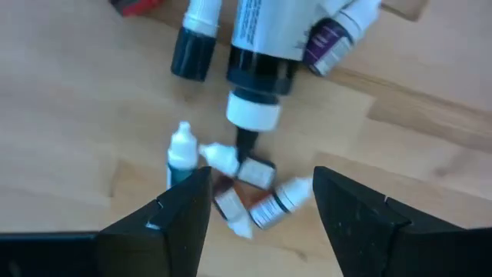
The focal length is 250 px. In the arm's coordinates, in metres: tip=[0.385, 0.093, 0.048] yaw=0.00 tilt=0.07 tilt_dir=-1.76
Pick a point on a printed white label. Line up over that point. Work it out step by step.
Printed white label: pixel (272, 25)
Spot straight below the gripper: (263, 132)
Offset right in the picture: about 0.000 m
Offset up in the picture: about 0.061 m
Picture right, in the arm's axes = (cos(yaw), sin(yaw)) = (cos(0.00), sin(0.00)) = (1.000, 0.000)
Picture up, in the arm's axes = (-sin(yaw), cos(yaw)) = (0.000, 1.000)
Move = offset right * picture right + offset up * picture up = 0.000 * (1.000, 0.000) + 0.061 * (0.000, 1.000) = (0.000, 0.061) m
Goal = tip + move = (0.385, 0.093) + (0.000, 0.061) = (0.385, 0.154) m
Distance to move = sqrt(0.000^2 + 0.061^2) = 0.061 m
Lined up before moving (within 0.02 m)? 0.061 >= 0.02, so no
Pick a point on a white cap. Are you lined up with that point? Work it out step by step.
White cap: pixel (219, 154)
Spot straight below the gripper: (263, 132)
Offset right in the picture: about -0.027 m
Offset up in the picture: about -0.008 m
Picture right, in the arm's axes = (cos(yaw), sin(yaw)) = (cos(0.00), sin(0.00)) = (1.000, 0.000)
Picture up, in the arm's axes = (-sin(yaw), cos(yaw)) = (0.000, 1.000)
Move = offset right * picture right + offset up * picture up = -0.027 * (1.000, 0.000) + (-0.008) * (0.000, 1.000) = (-0.027, -0.008) m
Goal = tip + move = (0.385, 0.093) + (-0.027, -0.008) = (0.358, 0.085) m
Distance to move = sqrt((-0.027)^2 + (-0.008)^2) = 0.028 m
Lined up (within 0.02 m)? 0.028 >= 0.02, so no
